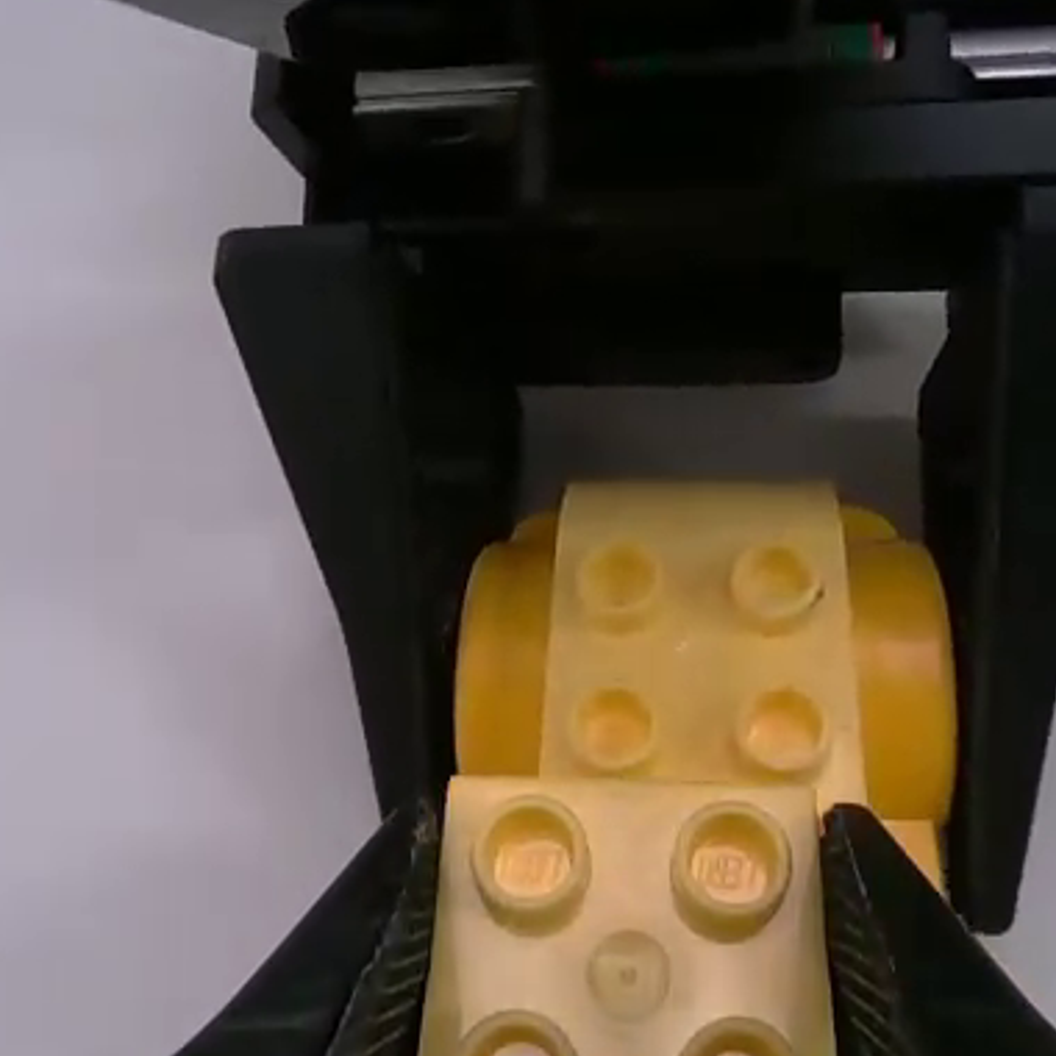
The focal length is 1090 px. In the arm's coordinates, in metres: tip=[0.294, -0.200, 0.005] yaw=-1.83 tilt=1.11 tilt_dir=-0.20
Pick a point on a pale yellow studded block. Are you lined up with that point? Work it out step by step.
Pale yellow studded block: at (632, 974)
Going straight down, the gripper lands at: (612, 873)
Offset right in the picture ≈ 0.002 m
Offset up in the picture ≈ -0.009 m
Picture right, in the arm's axes = (cos(yaw), sin(yaw)) = (cos(-1.83), sin(-1.83)) = (-0.256, -0.967)
Picture up, in the arm's axes = (-sin(yaw), cos(yaw)) = (0.967, -0.256)
Move = offset right × picture right + offset up × picture up = 0.002 × (-0.256, -0.967) + (-0.009) × (0.967, -0.256) = (-0.009, 0.000) m
Target = tip + move = (0.294, -0.200) + (-0.009, 0.000) = (0.285, -0.200) m
Length of the move = √((-0.009)² + 0.000²) = 0.009 m
Lined up (within 0.02 m)? 0.009 < 0.02, so yes
